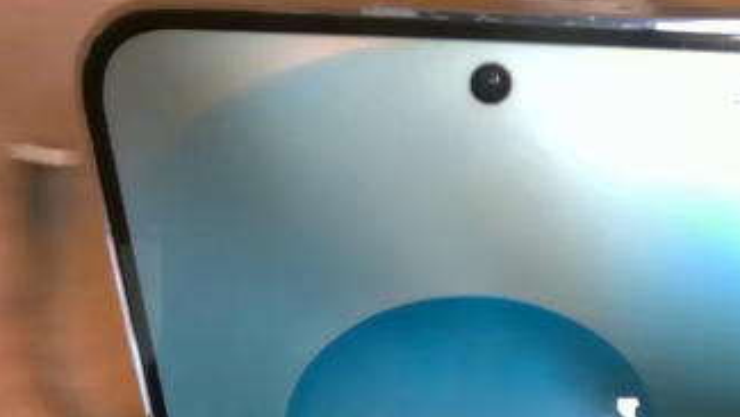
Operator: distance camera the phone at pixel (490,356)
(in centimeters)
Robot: 8cm
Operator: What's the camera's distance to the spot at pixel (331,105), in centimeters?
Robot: 7cm
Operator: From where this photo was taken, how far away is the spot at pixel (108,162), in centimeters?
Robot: 7cm
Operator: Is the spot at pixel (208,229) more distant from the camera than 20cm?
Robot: no
